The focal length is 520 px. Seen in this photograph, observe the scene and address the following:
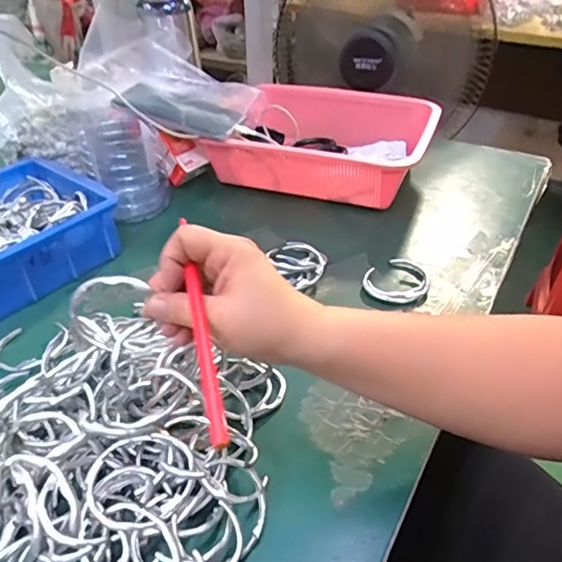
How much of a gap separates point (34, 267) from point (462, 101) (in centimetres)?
78.7

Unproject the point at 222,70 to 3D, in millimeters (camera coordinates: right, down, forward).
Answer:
(-231, -839, 2058)

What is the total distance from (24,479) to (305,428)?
7.70 inches

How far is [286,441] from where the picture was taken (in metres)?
0.390

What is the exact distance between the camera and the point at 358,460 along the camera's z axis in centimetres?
37.9

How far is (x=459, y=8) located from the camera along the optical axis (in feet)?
4.602

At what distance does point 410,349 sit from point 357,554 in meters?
0.134

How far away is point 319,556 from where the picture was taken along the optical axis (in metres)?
0.327

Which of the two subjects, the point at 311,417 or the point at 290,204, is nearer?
the point at 311,417

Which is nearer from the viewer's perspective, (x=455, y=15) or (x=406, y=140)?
(x=406, y=140)

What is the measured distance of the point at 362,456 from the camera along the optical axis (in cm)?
38.1

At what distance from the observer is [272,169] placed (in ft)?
2.128

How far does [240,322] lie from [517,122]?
2.293 m

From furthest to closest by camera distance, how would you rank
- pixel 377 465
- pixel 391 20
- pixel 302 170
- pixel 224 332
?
pixel 391 20
pixel 302 170
pixel 377 465
pixel 224 332

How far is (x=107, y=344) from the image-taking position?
0.369 m

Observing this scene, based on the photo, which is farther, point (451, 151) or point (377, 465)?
point (451, 151)

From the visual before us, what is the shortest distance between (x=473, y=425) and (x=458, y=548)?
0.852 feet

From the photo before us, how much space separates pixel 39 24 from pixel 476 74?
182.9 cm

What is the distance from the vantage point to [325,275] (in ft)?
1.799

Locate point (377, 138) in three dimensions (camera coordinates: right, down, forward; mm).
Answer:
(146, -216, 781)

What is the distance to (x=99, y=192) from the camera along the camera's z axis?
0.564m

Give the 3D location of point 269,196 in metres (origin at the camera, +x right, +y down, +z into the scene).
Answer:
(-0.015, -0.110, 0.678)

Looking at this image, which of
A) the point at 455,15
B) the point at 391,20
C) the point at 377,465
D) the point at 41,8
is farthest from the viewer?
the point at 41,8
